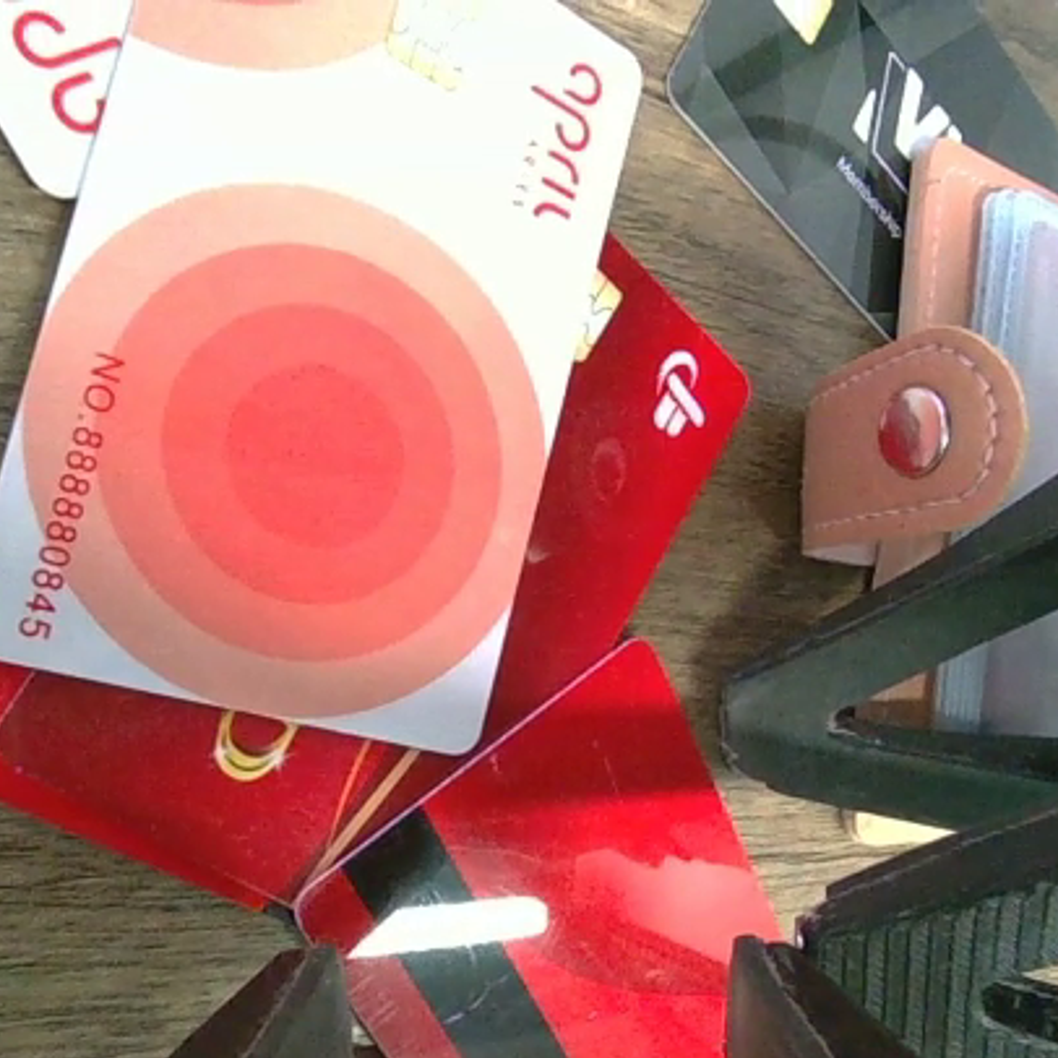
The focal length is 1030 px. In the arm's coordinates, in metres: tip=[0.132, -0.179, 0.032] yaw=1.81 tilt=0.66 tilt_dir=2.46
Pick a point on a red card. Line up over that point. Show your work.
Red card: at (538, 926)
Going straight down, the gripper lands at: (428, 931)
Error right in the picture ≈ 0.015 m
Error up in the picture ≈ -0.002 m
Picture right, in the arm's axes = (cos(yaw), sin(yaw)) = (cos(1.81), sin(1.81)) = (-0.237, 0.972)
Picture up, in the arm's axes = (-sin(yaw), cos(yaw)) = (-0.972, -0.237)
Move = error right * picture right + error up * picture up = 0.015 * (-0.237, 0.972) + (-0.002) * (-0.972, -0.237) = (-0.002, 0.015) m
New position = tip + move = (0.132, -0.179) + (-0.002, 0.015) = (0.130, -0.164) m
Distance to move = sqrt((-0.002)^2 + 0.015^2) = 0.015 m
Lined up to begin with (within 0.02 m)? 0.015 < 0.02, so yes
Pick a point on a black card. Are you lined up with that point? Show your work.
Black card: at (816, 97)
Going straight down, the gripper lands at: (428, 931)
Error right in the picture ≈ 0.061 m
Error up in the picture ≈ 0.107 m
Picture right, in the arm's axes = (cos(yaw), sin(yaw)) = (cos(1.81), sin(1.81)) = (-0.237, 0.972)
Picture up, in the arm's axes = (-sin(yaw), cos(yaw)) = (-0.972, -0.237)
Move = error right * picture right + error up * picture up = 0.061 * (-0.237, 0.972) + 0.107 * (-0.972, -0.237) = (-0.118, 0.034) m
New position = tip + move = (0.132, -0.179) + (-0.118, 0.034) = (0.014, -0.145) m
Distance to move = sqrt((-0.118)^2 + 0.034^2) = 0.123 m
Lined up (within 0.02 m)? 0.123 >= 0.02, so no
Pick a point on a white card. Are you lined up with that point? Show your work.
White card: at (272, 480)
Going straight down, the gripper lands at: (428, 931)
Error right in the picture ≈ -0.017 m
Error up in the picture ≈ 0.050 m
Picture right, in the arm's axes = (cos(yaw), sin(yaw)) = (cos(1.81), sin(1.81)) = (-0.237, 0.972)
Picture up, in the arm's axes = (-sin(yaw), cos(yaw)) = (-0.972, -0.237)
Move = error right * picture right + error up * picture up = -0.017 * (-0.237, 0.972) + 0.050 * (-0.972, -0.237) = (-0.045, -0.028) m
New position = tip + move = (0.132, -0.179) + (-0.045, -0.028) = (0.087, -0.207) m
Distance to move = sqrt((-0.045)^2 + (-0.028)^2) = 0.053 m
Lined up (within 0.02 m)? 0.053 >= 0.02, so no
